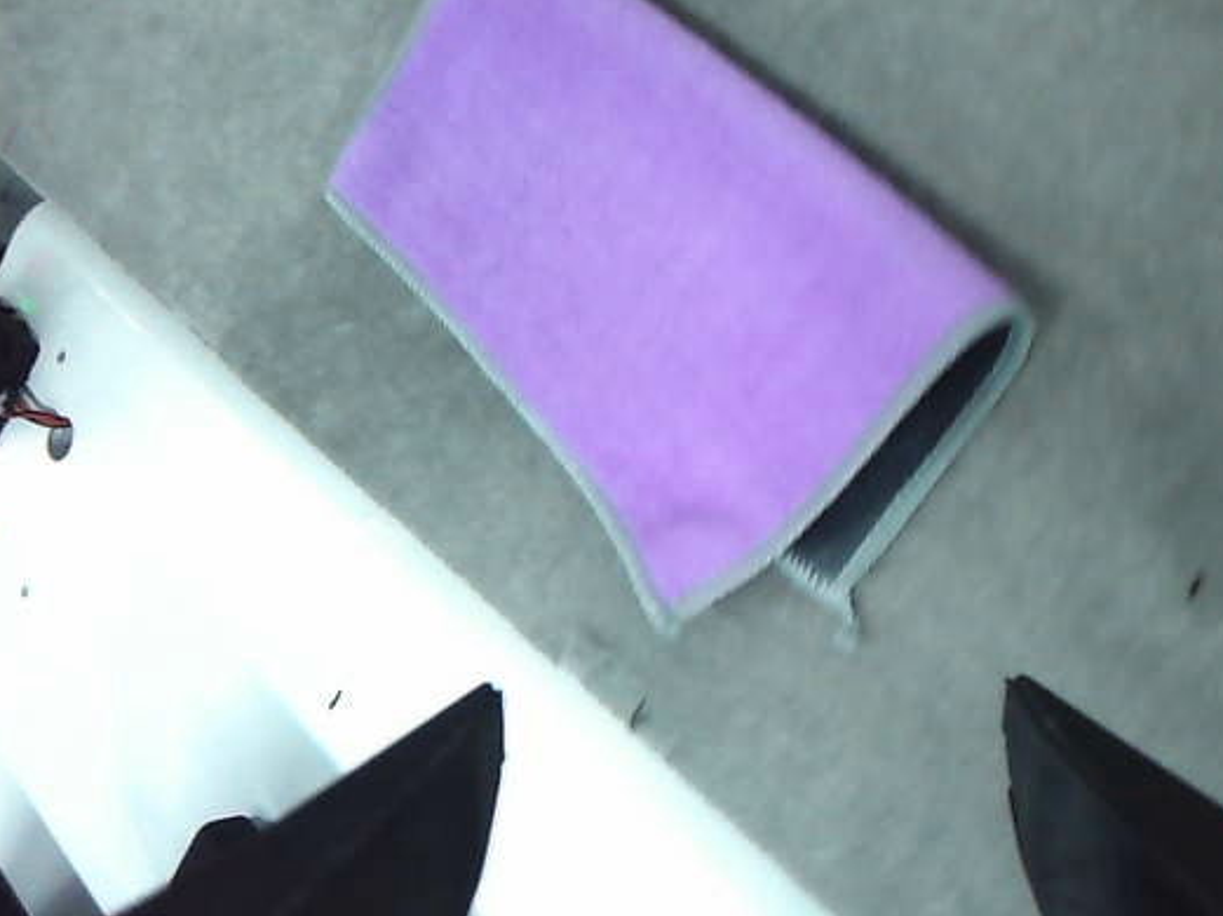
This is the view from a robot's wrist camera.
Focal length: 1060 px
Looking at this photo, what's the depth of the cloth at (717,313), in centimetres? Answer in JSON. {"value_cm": 30.7}
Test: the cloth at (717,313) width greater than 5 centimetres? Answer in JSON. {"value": true}
